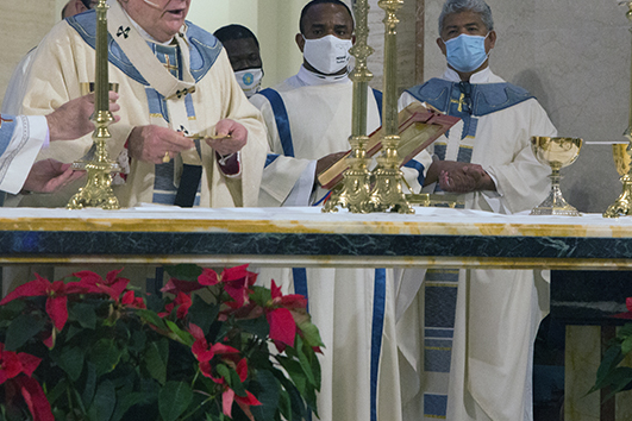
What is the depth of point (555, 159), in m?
6.504
